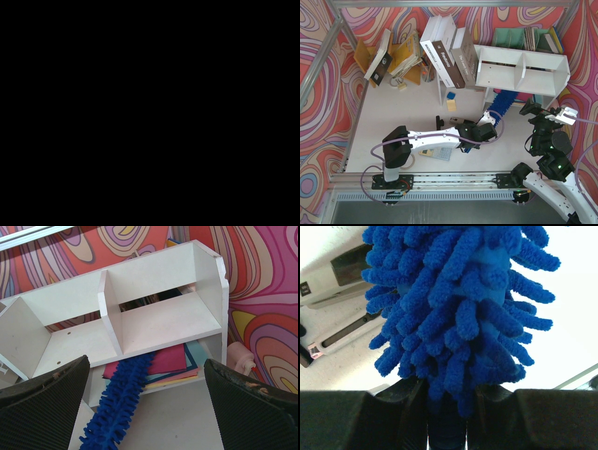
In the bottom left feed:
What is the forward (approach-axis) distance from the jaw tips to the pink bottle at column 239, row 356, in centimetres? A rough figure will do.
about 20 centimetres

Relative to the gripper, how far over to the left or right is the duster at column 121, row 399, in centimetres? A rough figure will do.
left by 5 centimetres

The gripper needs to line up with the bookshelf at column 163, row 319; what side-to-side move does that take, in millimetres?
right by 31 millimetres

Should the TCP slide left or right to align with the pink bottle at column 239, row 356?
right

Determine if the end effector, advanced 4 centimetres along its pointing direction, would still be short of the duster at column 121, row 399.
yes

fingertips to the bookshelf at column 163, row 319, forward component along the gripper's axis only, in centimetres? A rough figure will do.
about 20 centimetres

